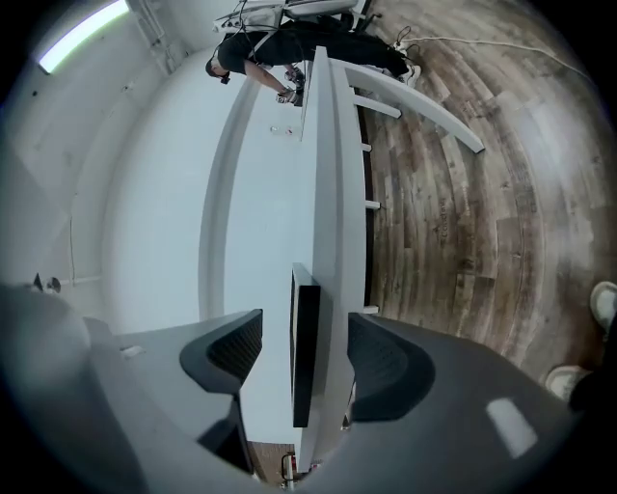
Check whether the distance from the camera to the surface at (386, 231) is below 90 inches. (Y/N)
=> Y.
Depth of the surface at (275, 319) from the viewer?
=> 114.1 centimeters.
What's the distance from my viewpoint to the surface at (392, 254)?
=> 102.6 centimeters.
